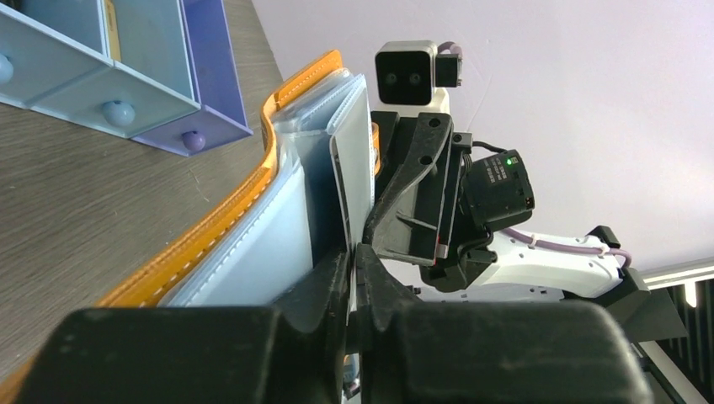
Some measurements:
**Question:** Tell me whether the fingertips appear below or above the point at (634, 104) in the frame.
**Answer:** below

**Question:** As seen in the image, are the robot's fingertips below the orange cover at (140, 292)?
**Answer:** no

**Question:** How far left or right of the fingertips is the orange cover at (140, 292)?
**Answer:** 4.0 centimeters left

